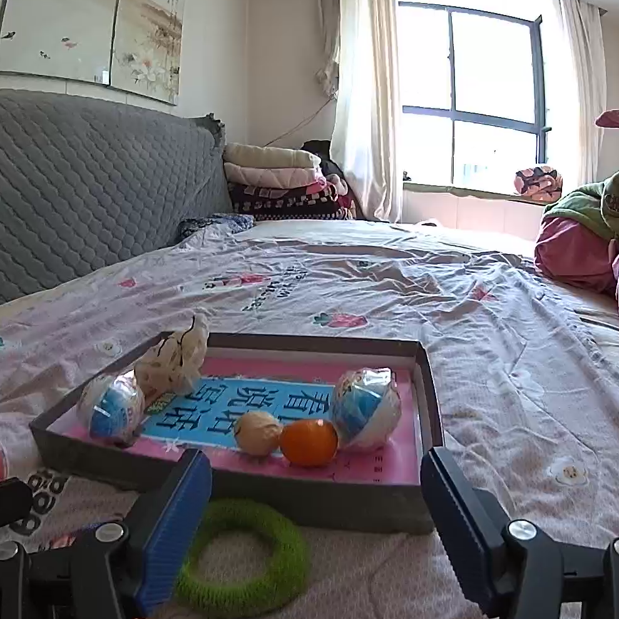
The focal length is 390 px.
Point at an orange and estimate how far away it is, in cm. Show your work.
Pixel: (310, 442)
Edge pixels: (280, 442), (337, 442)
Span in the image = 337 - 280 = 57 px
True span ≈ 3.8 cm
Distance from the camera = focal length × true span / span in the image = 390 × 3.8 / 57 = 26.0 cm
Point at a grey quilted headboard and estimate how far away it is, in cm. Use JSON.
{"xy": [17, 163], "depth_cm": 63.6}
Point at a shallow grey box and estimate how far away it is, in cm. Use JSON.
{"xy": [362, 507], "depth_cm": 19.9}
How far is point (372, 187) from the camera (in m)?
2.535
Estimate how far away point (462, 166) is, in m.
3.079
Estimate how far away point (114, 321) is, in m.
0.516
